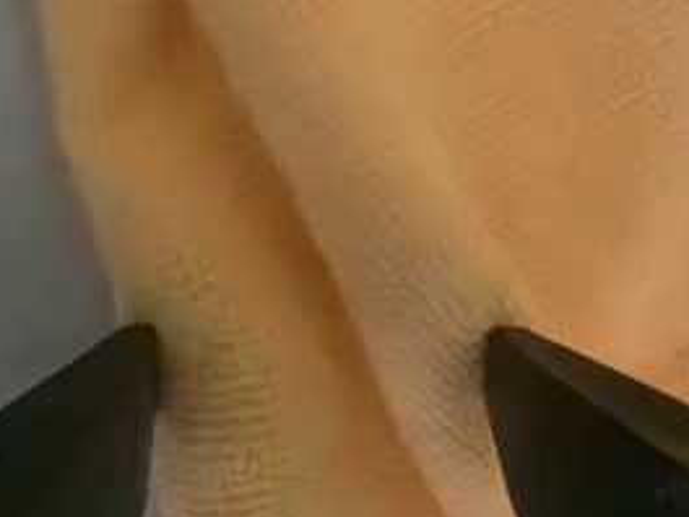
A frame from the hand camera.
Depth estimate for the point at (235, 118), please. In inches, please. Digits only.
4.2
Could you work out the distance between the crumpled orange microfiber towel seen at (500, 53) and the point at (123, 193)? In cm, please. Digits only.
5.8
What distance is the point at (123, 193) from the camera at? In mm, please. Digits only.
101
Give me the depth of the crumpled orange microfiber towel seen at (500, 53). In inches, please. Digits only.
4.8
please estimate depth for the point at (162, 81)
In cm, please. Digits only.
10.1
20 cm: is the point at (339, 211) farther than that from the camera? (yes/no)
No.
